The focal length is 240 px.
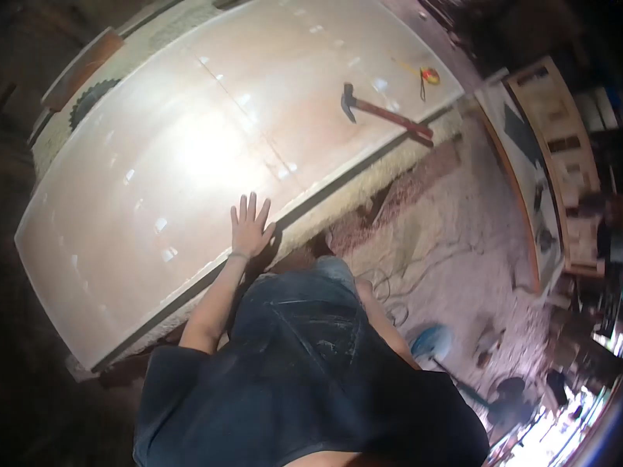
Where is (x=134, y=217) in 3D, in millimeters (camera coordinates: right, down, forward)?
(-541, -53, 587)

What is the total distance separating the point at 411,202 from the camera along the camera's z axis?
1542 mm

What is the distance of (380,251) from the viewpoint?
1516mm

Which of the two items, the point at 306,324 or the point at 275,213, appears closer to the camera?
the point at 306,324

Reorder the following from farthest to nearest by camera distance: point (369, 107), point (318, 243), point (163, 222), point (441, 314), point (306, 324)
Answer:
point (441, 314) → point (318, 243) → point (369, 107) → point (163, 222) → point (306, 324)

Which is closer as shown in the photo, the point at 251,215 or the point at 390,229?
the point at 251,215

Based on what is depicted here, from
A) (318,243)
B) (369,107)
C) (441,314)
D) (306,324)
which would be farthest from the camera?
(441,314)

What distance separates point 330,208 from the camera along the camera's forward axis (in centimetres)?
76.2

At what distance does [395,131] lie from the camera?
27.91 inches

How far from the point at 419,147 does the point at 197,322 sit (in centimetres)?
89.3

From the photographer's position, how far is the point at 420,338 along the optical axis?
1567 millimetres

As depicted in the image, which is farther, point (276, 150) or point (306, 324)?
point (276, 150)

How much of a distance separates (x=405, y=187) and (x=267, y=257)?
1176 mm

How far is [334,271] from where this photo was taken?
67.6 cm

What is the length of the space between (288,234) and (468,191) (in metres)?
1.650

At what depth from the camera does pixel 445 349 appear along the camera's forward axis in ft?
5.137

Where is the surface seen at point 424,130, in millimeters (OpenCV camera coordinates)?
(444, -398, 793)

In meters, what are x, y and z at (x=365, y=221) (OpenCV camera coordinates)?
(0.340, -0.077, 1.485)

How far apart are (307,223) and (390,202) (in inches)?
37.47

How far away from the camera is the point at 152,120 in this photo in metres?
0.575

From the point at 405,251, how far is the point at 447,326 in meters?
0.790

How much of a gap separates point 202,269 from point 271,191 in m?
0.302

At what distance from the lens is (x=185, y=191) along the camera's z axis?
24.06 inches
